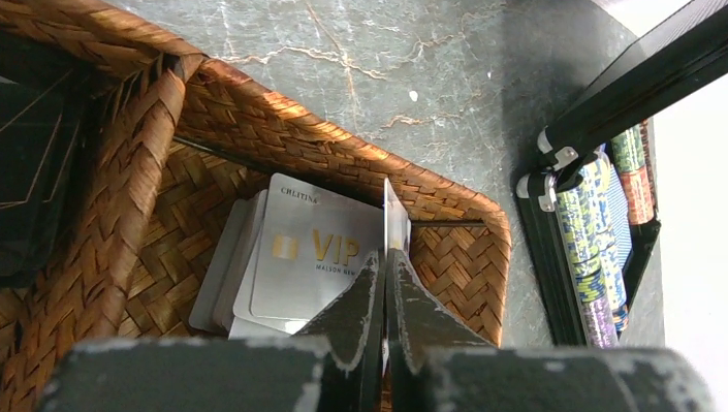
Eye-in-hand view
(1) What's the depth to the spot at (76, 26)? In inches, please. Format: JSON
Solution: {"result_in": 3.8}
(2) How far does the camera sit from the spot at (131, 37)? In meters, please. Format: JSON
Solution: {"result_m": 0.095}
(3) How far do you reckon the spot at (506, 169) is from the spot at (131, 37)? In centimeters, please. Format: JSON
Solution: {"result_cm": 30.6}
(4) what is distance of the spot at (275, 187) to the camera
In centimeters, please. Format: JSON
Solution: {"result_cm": 17.2}
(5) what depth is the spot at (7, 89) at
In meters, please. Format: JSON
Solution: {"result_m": 0.107}
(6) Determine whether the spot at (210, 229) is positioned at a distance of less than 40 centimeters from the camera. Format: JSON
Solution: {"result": true}
